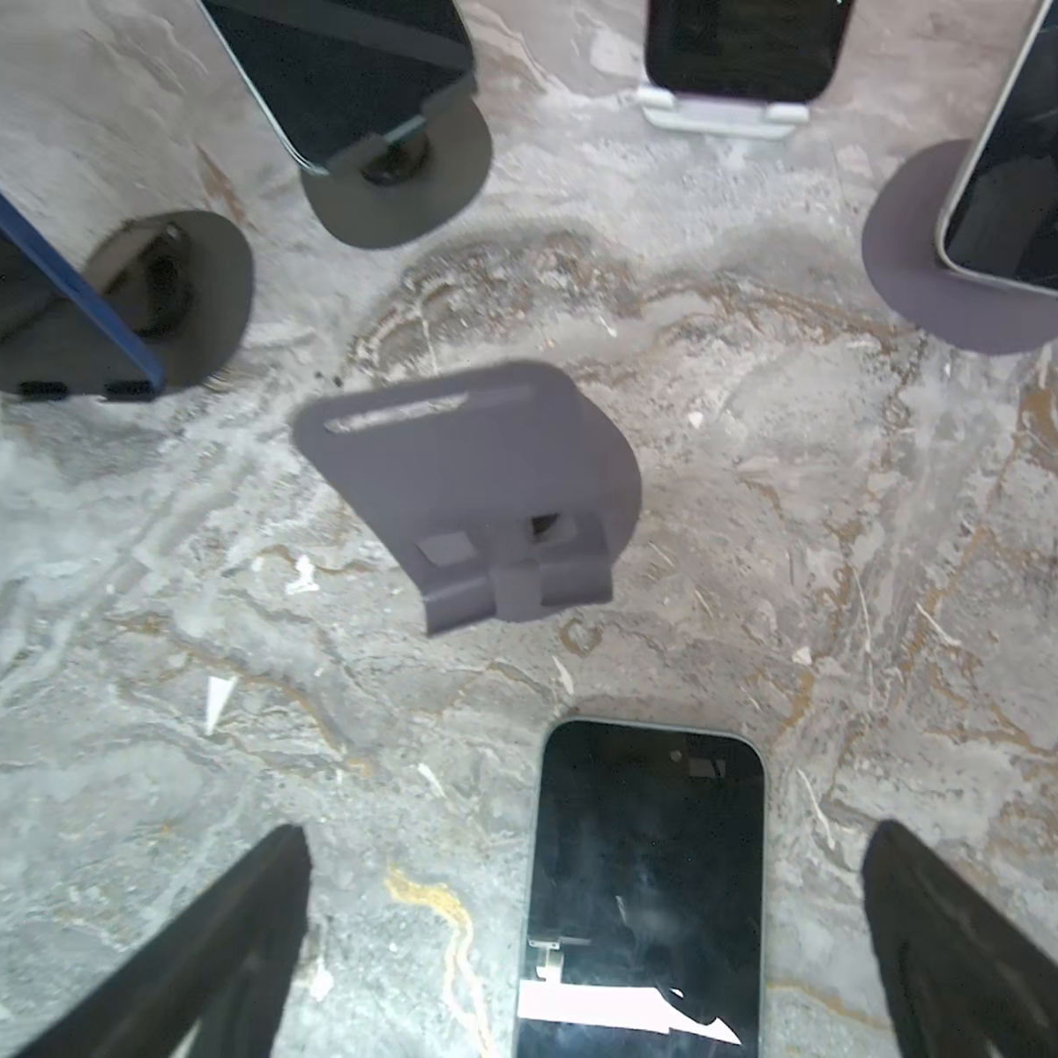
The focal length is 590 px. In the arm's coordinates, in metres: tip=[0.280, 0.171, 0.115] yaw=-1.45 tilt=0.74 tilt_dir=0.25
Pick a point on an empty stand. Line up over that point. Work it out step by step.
Empty stand: at (465, 495)
Going straight down, the gripper lands at: (612, 777)
Offset right in the image ~ -0.030 m
Offset up in the image ~ 0.066 m
Image right, in the arm's axes = (cos(yaw), sin(yaw)) = (cos(-1.45), sin(-1.45)) = (0.121, -0.993)
Image up, in the arm's axes = (-sin(yaw), cos(yaw)) = (0.993, 0.121)
Move = offset right * image right + offset up * image up = -0.030 * (0.121, -0.993) + 0.066 * (0.993, 0.121) = (0.062, 0.038) m
Target = tip + move = (0.280, 0.171) + (0.062, 0.038) = (0.342, 0.209) m
Length of the move = sqrt(0.062**2 + 0.038**2) = 0.073 m
Lined up to begin with (within 0.02 m)? 0.073 >= 0.02, so no
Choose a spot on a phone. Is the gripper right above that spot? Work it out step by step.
Phone: at (651, 878)
Going straight down, the gripper lands at: (612, 777)
Offset right in the image ~ 0.011 m
Offset up in the image ~ -0.027 m
Image right, in the arm's axes = (cos(yaw), sin(yaw)) = (cos(-1.45), sin(-1.45)) = (0.121, -0.993)
Image up, in the arm's axes = (-sin(yaw), cos(yaw)) = (0.993, 0.121)
Move = offset right * image right + offset up * image up = 0.011 * (0.121, -0.993) + (-0.027) * (0.993, 0.121) = (-0.025, -0.014) m
Target = tip + move = (0.280, 0.171) + (-0.025, -0.014) = (0.255, 0.157) m
Length of the move = sqrt((-0.025)**2 + (-0.014)**2) = 0.029 m
Lined up (within 0.02 m)? 0.029 >= 0.02, so no
